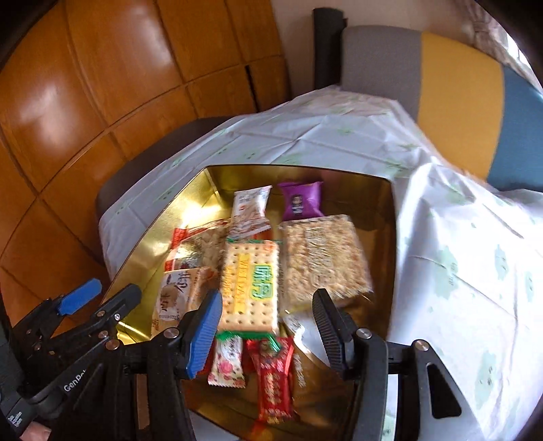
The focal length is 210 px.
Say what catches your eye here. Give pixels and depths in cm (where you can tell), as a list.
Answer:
- purple packet [300,200]: 24.4 cm
- Weidan cracker pack [251,286]: 17.0 cm
- white packet [251,203]: 24.7 cm
- beige round-cake pack [180,295]: 19.2 cm
- puffed-rice bar pack [322,258]: 18.2 cm
- white tablecloth [457,271]

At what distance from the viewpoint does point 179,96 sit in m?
0.706

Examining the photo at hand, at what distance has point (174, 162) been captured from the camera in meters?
0.482

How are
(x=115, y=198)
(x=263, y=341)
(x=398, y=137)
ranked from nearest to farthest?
(x=263, y=341)
(x=398, y=137)
(x=115, y=198)

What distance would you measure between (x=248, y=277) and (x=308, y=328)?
67 mm

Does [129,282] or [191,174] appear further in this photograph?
[191,174]

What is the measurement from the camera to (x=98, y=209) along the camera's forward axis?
510 millimetres

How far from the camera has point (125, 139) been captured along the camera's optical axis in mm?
619

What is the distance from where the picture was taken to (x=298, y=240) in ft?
0.673

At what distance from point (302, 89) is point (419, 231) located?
1.355 metres

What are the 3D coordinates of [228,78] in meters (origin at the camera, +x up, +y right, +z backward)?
(0.809, -0.196, -0.829)

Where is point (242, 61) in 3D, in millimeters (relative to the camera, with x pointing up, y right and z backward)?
(946, -128, -824)

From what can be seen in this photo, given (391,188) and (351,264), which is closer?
(351,264)

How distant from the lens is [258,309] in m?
0.158

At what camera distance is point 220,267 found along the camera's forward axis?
0.716 ft

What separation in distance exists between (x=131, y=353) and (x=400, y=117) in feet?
2.652

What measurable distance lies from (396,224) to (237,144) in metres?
0.405

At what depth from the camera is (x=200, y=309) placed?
0.094m
